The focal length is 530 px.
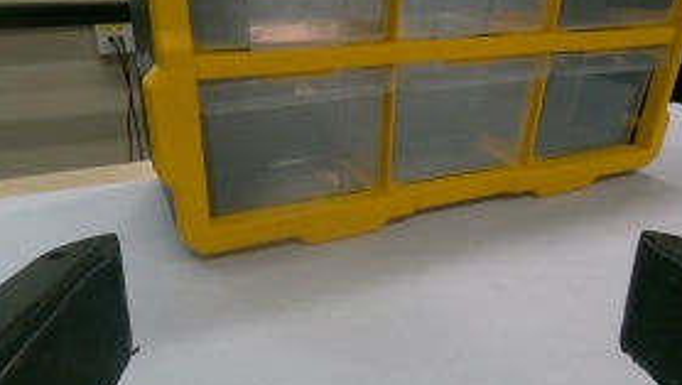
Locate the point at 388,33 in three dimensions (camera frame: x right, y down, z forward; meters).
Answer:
(0.027, -0.092, 0.316)

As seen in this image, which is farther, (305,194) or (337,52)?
(305,194)

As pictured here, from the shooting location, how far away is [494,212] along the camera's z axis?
38.6cm

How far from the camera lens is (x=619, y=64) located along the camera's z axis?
0.397m

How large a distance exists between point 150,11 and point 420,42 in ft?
0.507

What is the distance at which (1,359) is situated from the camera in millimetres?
59

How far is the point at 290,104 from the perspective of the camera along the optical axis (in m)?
0.294

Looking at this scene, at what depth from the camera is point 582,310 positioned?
0.286 metres

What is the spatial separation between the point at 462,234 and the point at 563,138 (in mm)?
132

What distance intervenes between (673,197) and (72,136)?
1.257 m

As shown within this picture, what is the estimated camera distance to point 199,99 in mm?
273

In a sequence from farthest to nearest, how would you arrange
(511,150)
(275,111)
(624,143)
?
(624,143)
(511,150)
(275,111)

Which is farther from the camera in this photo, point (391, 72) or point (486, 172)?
point (486, 172)

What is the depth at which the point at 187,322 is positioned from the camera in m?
0.264

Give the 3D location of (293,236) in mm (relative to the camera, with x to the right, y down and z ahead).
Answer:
(-30, 28, 330)

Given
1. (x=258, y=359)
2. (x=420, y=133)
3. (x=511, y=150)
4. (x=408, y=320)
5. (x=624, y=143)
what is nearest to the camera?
(x=258, y=359)

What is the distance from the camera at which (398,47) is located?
12.48 inches

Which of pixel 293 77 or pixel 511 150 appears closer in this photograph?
pixel 293 77

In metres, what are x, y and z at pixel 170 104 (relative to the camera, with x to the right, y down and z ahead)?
(-0.086, -0.044, 0.267)

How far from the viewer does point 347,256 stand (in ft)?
1.072

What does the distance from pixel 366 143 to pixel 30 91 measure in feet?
3.730

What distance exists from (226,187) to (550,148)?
0.829 ft

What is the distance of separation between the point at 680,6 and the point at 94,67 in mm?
1171
